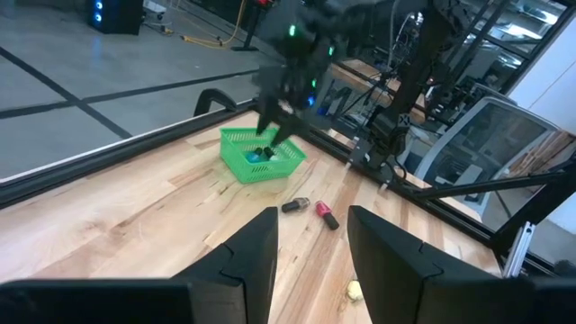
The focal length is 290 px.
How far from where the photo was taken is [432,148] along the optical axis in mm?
1747

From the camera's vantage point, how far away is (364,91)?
6.408 ft

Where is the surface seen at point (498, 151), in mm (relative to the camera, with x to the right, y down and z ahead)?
(1179, -75, 1634)

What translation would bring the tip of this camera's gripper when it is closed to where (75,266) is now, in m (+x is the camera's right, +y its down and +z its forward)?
(-0.240, 0.090, 0.199)

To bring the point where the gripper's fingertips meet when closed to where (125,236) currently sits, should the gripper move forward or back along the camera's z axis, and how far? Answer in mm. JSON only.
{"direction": "forward", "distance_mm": 250}

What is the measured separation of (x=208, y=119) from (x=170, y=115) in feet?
6.045

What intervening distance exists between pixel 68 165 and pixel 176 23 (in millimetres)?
4604

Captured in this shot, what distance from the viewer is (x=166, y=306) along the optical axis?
1.37 inches

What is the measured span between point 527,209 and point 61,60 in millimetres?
3028

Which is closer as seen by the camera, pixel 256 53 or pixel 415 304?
pixel 415 304

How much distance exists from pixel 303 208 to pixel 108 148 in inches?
13.43

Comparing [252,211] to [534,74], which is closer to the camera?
[252,211]

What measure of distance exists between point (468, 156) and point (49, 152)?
2.317 m

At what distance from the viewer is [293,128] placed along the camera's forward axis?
1.672ft

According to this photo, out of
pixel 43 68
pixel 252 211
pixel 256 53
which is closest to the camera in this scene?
pixel 252 211

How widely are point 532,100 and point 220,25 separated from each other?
14.790ft

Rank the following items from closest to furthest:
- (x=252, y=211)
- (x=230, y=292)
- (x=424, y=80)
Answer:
1. (x=230, y=292)
2. (x=252, y=211)
3. (x=424, y=80)

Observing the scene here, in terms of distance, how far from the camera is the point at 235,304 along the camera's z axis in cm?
5.0

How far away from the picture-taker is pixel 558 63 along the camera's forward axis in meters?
2.841

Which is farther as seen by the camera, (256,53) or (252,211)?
(256,53)

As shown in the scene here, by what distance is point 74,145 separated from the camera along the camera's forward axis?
5.337 ft

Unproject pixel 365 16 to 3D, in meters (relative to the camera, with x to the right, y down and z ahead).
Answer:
(0.123, -0.240, 0.469)

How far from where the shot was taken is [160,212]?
40.9 centimetres

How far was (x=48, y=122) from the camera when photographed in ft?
5.526

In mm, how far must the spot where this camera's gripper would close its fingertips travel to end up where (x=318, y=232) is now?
418

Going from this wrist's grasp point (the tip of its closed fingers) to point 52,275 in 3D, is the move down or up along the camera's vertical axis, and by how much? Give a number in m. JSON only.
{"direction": "down", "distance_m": 0.094}

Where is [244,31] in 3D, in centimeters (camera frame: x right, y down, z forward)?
(-75.2, -220.6, 478.2)
